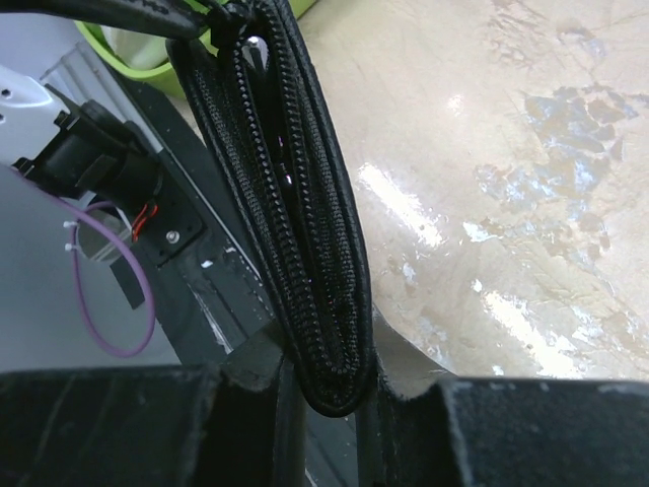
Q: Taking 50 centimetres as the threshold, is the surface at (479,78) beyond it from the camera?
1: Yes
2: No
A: 2: No
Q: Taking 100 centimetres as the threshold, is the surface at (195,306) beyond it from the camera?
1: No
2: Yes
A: 1: No
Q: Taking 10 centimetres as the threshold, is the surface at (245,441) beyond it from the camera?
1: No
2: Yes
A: 1: No
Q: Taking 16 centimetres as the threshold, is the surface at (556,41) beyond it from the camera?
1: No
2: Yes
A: 2: Yes
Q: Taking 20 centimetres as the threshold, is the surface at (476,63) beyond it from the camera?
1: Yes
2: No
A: 1: Yes
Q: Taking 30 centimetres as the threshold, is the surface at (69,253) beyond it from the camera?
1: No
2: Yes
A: 2: Yes
